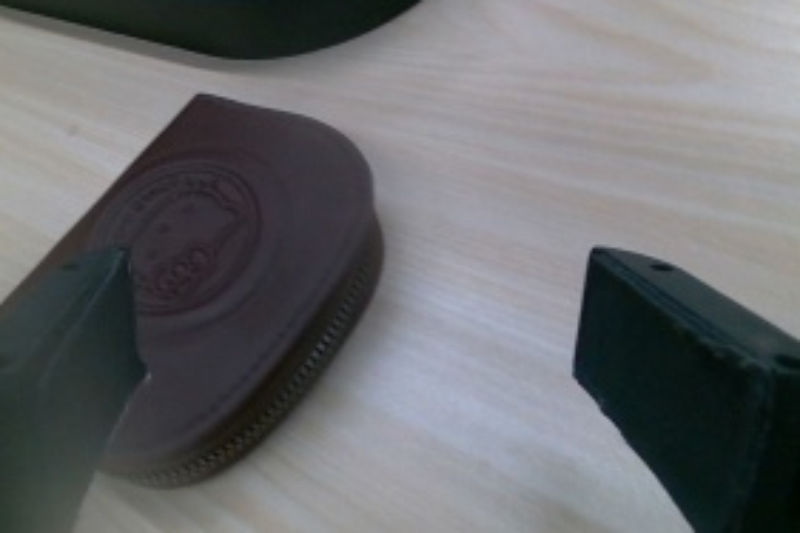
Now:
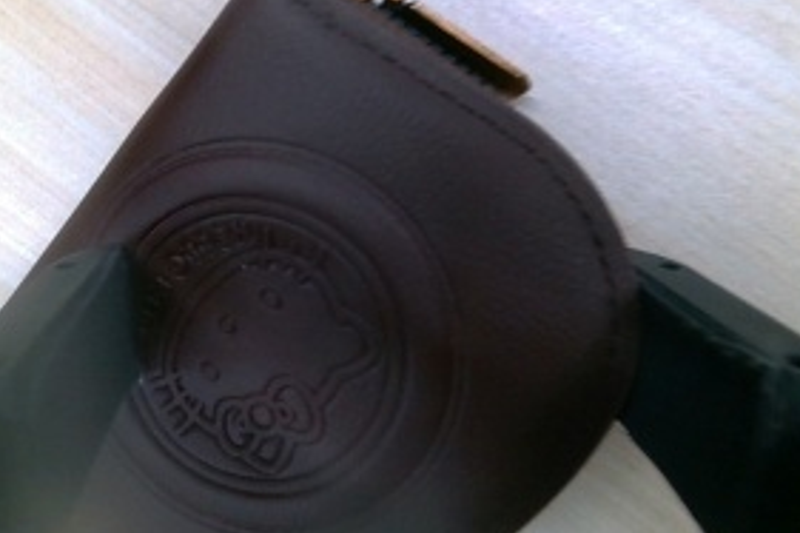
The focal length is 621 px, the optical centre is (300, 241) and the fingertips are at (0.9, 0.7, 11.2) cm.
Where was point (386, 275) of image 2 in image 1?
[248, 183]
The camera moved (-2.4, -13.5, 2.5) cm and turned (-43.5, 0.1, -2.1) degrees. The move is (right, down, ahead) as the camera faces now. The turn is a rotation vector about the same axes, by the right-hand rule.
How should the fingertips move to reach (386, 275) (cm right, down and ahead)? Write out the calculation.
Match in image 1: (248, 183)
Lens distortion: small
Without the rotation = (248, 183) rotated by (43.5, -0.1, 2.1) degrees = (235, -473)
Parallax in y = -473 − 275 = -748 px
Pixels from centre = -473 − 241 = -714 px
Depth = (focal length × move down − pixels from centre × move ahead) ÷ parallax = (621 × (-13.5) − (-714) × 2.5) ÷ (-748) = (-8383.5 − (-1785)) ÷ (-748) = -6598.5 ÷ (-748) = 8.8 cm
Right of the camera = (x − centre x) × depth ÷ focal length = (386 − 300) × 8.8 ÷ 621 = 1.2 cm
Down from the camera = (y − centre y) × depth ÷ focal length = (275 − 241) × 8.8 ÷ 621 = 0.5 cm
From the fingertips = (right, down, depth) − fingertips = (1.2, 0.5, 8.8) − (0.9, 0.7, 11.2) = (0.3, -0.2, -2.4) cm
Would the fingertips close on that exact spot? yes
